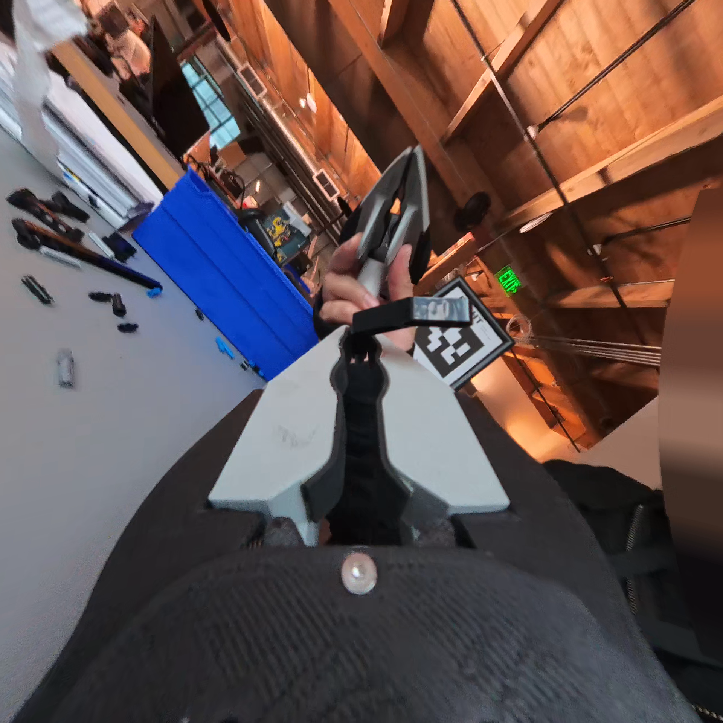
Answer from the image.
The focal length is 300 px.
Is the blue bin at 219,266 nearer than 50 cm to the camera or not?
yes

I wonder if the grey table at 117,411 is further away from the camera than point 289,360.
no

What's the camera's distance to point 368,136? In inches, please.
approximately 153.6 in

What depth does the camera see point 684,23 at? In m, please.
approximately 1.751 m

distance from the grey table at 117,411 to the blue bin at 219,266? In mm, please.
approximately 244 mm

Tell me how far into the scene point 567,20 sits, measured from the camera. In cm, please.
approximately 215.3 cm

